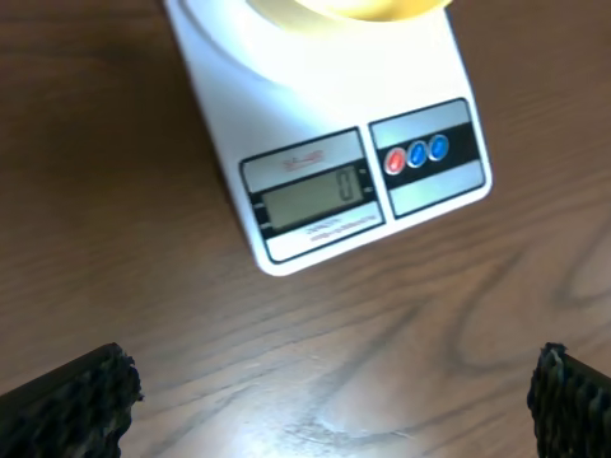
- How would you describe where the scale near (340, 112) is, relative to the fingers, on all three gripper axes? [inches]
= 0.1 right, 1.2 up and 6.0 forward
